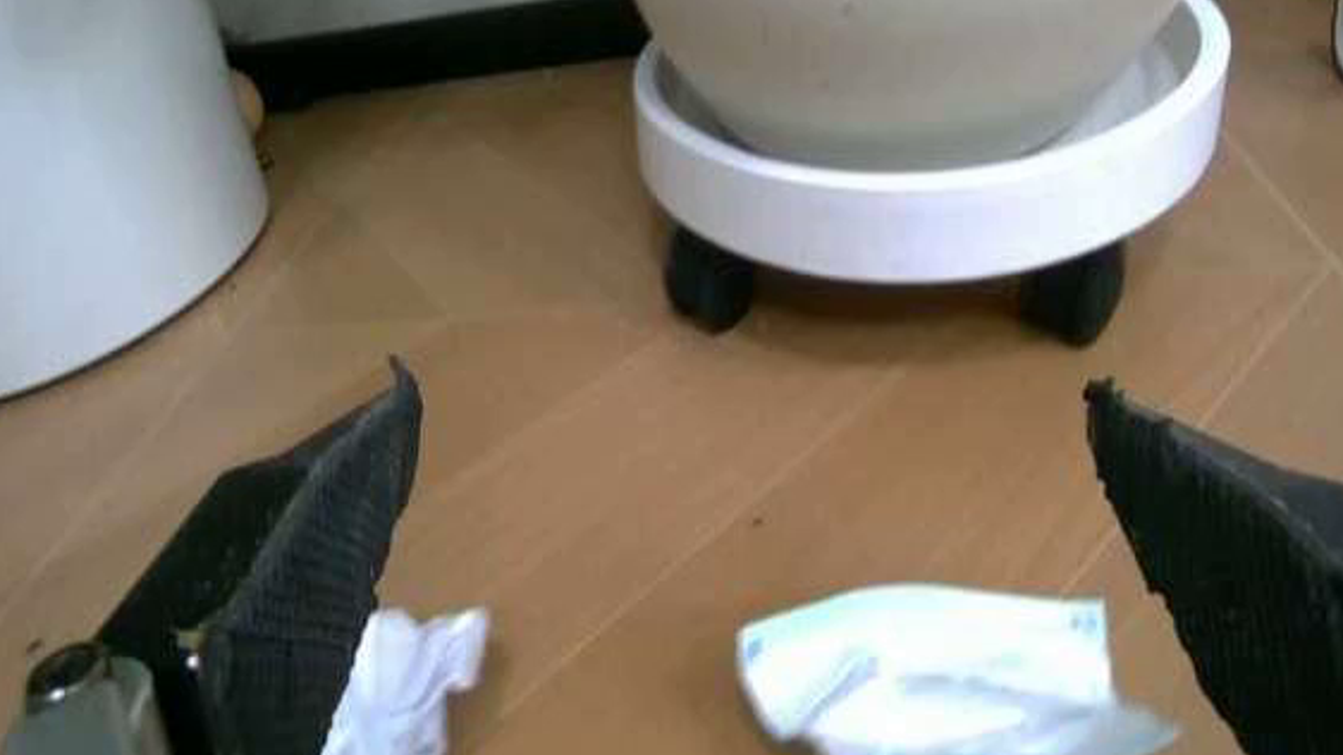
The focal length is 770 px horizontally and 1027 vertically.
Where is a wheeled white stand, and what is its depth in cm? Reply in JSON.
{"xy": [1050, 216], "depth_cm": 42.6}
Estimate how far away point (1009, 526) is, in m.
0.408
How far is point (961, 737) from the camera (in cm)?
32.1
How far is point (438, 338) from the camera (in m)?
0.603
